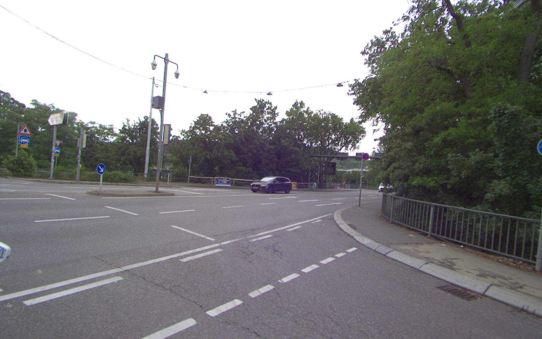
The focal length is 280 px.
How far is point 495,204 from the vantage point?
828 centimetres

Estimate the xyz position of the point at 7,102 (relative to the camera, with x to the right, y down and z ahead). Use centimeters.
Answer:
(-3970, -1083, 4180)

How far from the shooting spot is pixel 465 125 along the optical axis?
8574 mm

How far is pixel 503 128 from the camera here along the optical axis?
6.99 meters

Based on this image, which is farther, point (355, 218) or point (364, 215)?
point (364, 215)

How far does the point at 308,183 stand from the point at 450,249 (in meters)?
40.3

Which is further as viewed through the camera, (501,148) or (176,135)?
(176,135)

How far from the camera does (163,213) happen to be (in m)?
8.29

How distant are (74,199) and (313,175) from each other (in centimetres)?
4295

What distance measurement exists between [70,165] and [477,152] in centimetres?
3465

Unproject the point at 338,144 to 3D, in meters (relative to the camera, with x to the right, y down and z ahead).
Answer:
(12.10, -5.70, 50.83)

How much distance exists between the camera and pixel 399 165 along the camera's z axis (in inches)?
404

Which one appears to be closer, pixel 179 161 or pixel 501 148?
pixel 501 148

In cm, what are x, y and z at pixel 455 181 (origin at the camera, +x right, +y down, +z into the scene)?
(557, 14, 848)

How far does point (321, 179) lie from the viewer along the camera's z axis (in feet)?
166

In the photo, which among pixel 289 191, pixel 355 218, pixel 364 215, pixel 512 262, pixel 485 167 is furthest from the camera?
pixel 289 191

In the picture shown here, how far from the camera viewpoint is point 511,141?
6.96 m

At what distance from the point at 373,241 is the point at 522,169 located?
13.3ft

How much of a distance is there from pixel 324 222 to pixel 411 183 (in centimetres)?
317

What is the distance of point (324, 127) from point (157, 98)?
38.3m

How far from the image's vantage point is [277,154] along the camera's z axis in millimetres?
48645

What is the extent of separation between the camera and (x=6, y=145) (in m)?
33.5

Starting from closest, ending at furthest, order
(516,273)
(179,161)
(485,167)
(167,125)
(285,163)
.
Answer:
(516,273)
(485,167)
(167,125)
(179,161)
(285,163)
